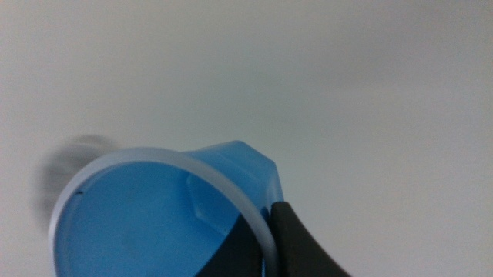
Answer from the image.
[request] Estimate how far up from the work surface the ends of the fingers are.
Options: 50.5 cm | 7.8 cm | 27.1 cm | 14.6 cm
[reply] 14.6 cm
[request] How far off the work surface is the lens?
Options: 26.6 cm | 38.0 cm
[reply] 26.6 cm
